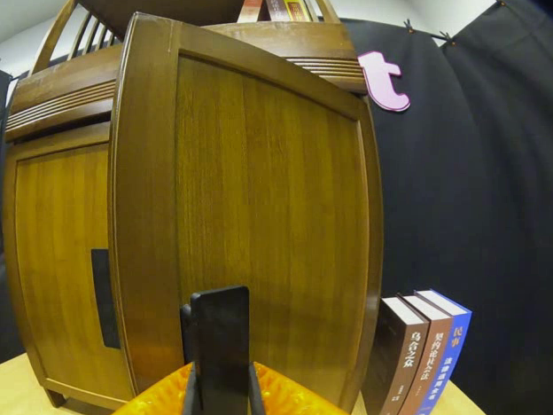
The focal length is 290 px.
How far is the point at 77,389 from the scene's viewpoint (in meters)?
0.303

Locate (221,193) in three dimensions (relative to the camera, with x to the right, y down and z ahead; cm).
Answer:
(-3.5, -1.0, 18.0)

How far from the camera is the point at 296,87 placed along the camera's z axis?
0.241m

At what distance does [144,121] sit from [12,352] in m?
1.254

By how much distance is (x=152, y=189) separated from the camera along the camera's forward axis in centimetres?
14.6

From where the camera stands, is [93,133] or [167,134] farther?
[93,133]

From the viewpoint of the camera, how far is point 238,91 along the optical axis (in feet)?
0.641

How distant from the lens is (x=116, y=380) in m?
0.305

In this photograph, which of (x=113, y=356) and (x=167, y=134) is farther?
(x=113, y=356)

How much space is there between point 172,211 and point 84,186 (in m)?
0.260

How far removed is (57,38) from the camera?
39.3 centimetres

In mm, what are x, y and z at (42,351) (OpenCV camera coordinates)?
(-395, 284, 307)

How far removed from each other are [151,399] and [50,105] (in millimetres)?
461

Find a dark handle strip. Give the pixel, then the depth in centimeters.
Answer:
(104, 298), 28.0 centimeters

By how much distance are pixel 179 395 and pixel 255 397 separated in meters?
0.033

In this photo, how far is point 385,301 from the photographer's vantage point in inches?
19.87

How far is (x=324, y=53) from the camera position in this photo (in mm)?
326

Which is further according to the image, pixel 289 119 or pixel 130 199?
pixel 289 119
